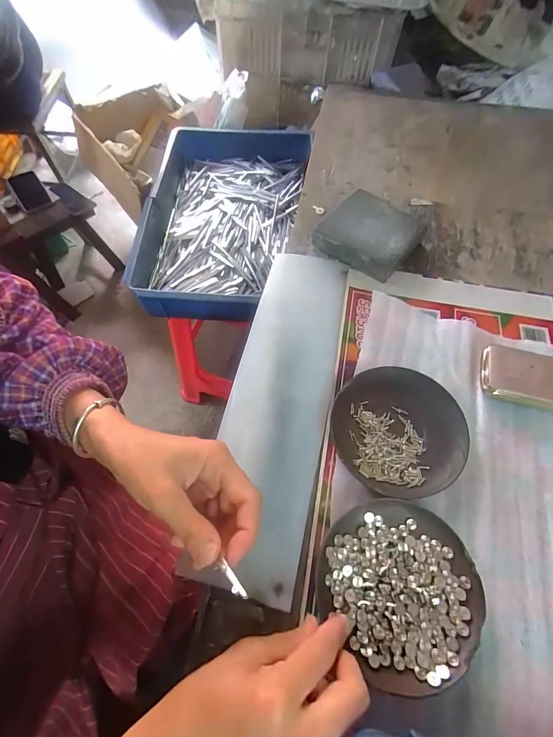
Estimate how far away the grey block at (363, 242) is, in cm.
42.8
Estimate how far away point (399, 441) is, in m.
0.304
